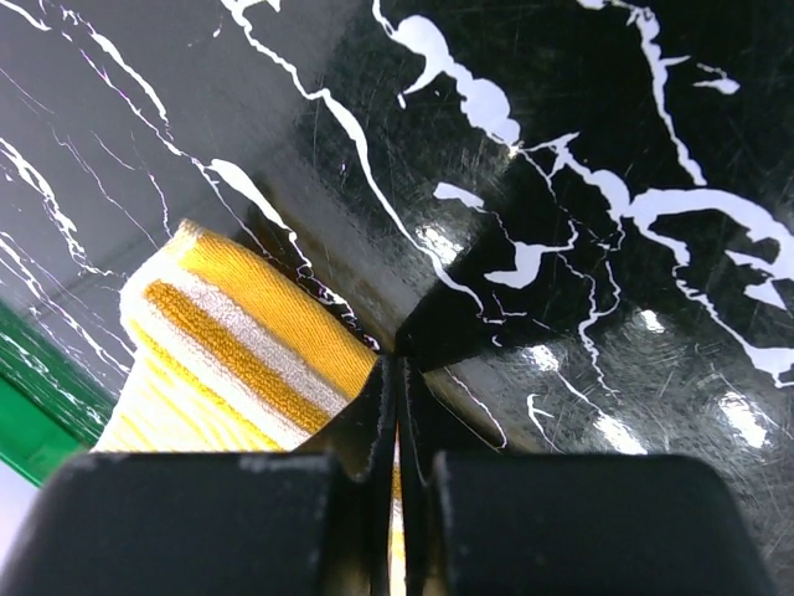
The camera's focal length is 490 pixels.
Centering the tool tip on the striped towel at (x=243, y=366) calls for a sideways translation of 4.5 centimeters to the left.
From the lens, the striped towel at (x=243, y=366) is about 14.2 centimeters away.
